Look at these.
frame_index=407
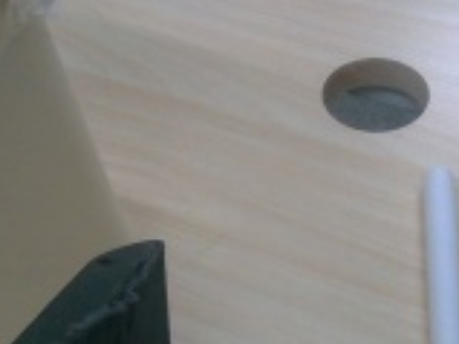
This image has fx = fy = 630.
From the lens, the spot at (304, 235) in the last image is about 9.8 inches away.
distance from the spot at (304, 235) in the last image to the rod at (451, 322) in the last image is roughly 2.7 inches
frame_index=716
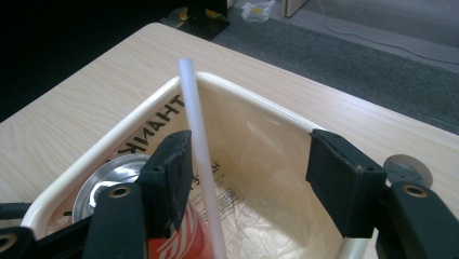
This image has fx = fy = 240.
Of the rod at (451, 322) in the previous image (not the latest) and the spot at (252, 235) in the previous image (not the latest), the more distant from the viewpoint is the spot at (252, 235) in the previous image (not the latest).
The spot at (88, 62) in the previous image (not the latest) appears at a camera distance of 13.3 inches.
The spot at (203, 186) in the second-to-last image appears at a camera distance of 10.7 inches.
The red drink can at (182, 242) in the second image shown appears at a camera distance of 5.8 inches.
